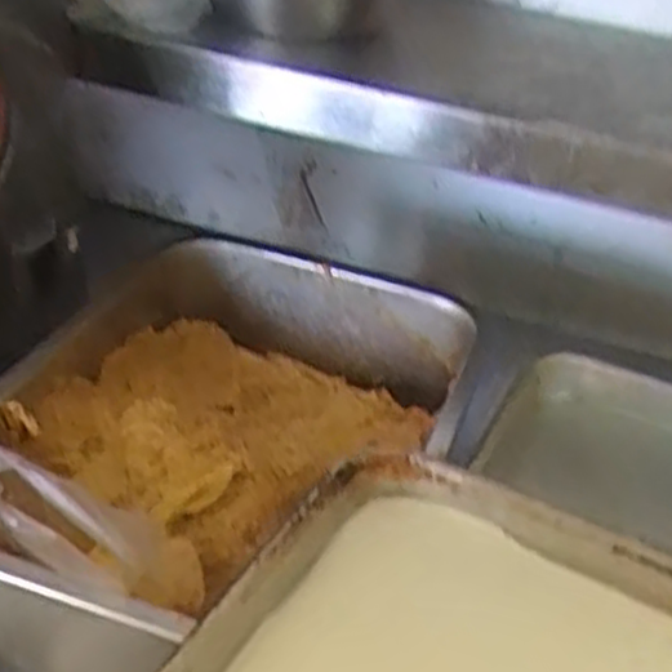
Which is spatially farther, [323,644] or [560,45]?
[560,45]

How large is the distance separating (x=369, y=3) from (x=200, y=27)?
5.22 inches

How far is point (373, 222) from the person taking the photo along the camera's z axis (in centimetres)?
103.5

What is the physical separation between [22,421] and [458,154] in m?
0.333

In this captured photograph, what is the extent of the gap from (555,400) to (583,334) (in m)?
0.383

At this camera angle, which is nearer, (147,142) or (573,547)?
(573,547)

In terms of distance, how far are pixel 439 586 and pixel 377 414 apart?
0.788ft

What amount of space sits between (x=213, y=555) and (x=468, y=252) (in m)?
0.537

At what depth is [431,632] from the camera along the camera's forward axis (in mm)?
455

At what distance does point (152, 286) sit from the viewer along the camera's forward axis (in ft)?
2.365

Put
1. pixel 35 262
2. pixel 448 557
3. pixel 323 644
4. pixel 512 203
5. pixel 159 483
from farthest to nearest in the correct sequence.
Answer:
pixel 512 203, pixel 35 262, pixel 159 483, pixel 448 557, pixel 323 644

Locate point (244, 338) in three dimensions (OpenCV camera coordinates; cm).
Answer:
(-7.1, 0.2, 77.3)

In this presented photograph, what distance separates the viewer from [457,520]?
51.8 cm

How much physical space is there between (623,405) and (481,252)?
1.244 feet

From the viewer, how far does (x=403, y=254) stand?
3.450 feet

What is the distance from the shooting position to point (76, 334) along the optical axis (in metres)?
0.642

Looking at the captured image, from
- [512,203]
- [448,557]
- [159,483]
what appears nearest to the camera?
[448,557]

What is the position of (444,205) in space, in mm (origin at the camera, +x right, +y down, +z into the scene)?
(108, -130, 982)

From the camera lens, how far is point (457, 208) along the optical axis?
0.982m

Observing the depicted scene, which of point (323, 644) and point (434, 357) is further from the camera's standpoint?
point (434, 357)

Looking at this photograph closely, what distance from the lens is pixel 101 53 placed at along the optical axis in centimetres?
68.1

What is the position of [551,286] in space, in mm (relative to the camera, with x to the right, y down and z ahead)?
(222, -51, 1014)

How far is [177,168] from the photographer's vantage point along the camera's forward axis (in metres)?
1.027
